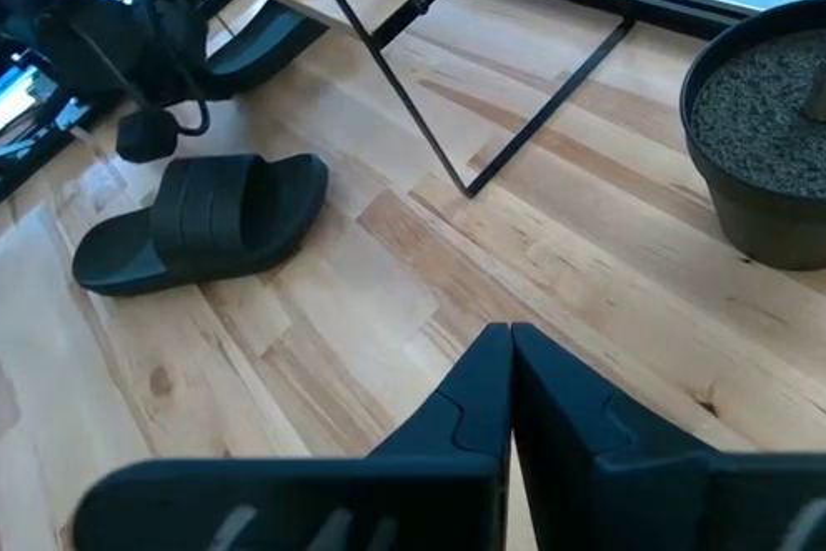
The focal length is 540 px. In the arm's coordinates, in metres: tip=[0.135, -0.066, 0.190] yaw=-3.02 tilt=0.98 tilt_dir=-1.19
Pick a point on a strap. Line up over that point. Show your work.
Strap: pixel (195, 212)
Going straight down, the gripper lands at: (634, 499)
Error right in the image ≈ -0.292 m
Error up in the image ≈ 0.213 m
Image right, in the arm's axes = (cos(yaw), sin(yaw)) = (cos(-3.02), sin(-3.02)) = (-0.993, -0.121)
Image up, in the arm's axes = (-sin(yaw), cos(yaw)) = (0.121, -0.993)
Move = error right * image right + error up * image up = -0.292 * (-0.993, -0.121) + 0.213 * (0.121, -0.993) = (0.316, -0.176) m
Goal = tip + move = (0.135, -0.066) + (0.316, -0.176) = (0.451, -0.242) m
Length of the move = sqrt(0.316^2 + (-0.176)^2) = 0.362 m
Lined up before the move (within 0.02 m)? 0.362 >= 0.02, so no
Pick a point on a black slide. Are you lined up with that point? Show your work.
Black slide: pixel (228, 218)
Going straight down, the gripper lands at: (634, 499)
Error right in the image ≈ -0.267 m
Error up in the image ≈ 0.207 m
Image right, in the arm's axes = (cos(yaw), sin(yaw)) = (cos(-3.02), sin(-3.02)) = (-0.993, -0.121)
Image up, in the arm's axes = (-sin(yaw), cos(yaw)) = (0.121, -0.993)
Move = error right * image right + error up * image up = -0.267 * (-0.993, -0.121) + 0.207 * (0.121, -0.993) = (0.290, -0.173) m
Goal = tip + move = (0.135, -0.066) + (0.290, -0.173) = (0.425, -0.239) m
Length of the move = sqrt(0.290^2 + (-0.173)^2) = 0.338 m
Lined up (within 0.02 m)? 0.338 >= 0.02, so no
